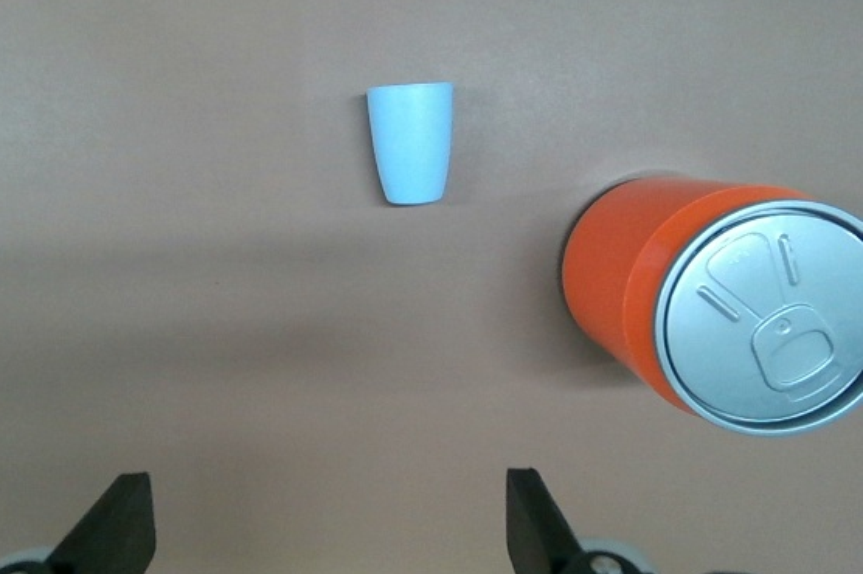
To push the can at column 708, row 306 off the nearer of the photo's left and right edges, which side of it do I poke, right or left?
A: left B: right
A
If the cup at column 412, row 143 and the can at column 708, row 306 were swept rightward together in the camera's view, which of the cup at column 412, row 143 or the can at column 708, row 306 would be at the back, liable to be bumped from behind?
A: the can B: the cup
B
